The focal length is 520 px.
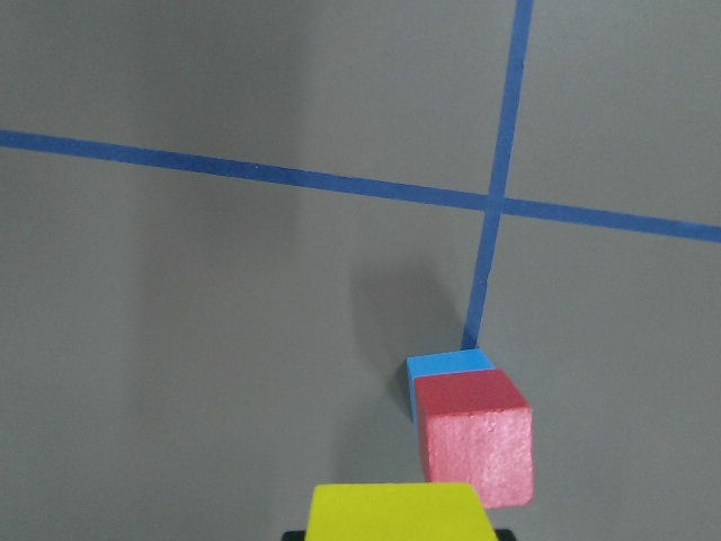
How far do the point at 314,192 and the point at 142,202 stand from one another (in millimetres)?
105

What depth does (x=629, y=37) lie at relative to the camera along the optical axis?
309mm

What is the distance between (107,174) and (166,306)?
87mm

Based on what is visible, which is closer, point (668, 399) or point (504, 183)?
point (504, 183)

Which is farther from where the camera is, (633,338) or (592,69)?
(633,338)

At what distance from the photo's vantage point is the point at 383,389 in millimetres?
344

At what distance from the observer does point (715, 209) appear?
32.8cm

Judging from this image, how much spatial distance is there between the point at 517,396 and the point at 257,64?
0.23 m

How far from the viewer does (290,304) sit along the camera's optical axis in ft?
1.09

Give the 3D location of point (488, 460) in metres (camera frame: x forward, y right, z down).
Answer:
(0.253, 0.062, 0.091)

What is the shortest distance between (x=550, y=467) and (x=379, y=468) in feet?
0.38

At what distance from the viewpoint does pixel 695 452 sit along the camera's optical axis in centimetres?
35.6

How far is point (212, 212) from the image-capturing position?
32.0cm

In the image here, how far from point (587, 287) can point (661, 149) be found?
9.5cm

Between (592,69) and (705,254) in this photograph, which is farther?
(705,254)

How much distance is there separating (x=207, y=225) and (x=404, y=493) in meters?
0.22

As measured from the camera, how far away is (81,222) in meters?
0.32

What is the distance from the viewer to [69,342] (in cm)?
33.2

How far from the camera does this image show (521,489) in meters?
0.26

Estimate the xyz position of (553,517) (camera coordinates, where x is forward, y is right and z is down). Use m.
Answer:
(0.363, 0.134, 0.170)

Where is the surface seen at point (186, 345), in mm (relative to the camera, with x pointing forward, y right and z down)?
(334, -111, 46)
